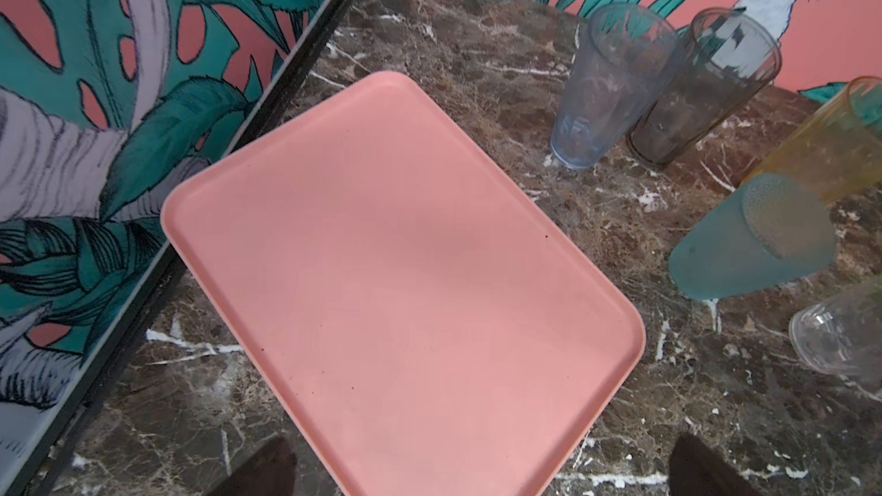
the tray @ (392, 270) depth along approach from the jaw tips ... 24.7cm
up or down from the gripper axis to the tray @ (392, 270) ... down
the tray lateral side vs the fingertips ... left
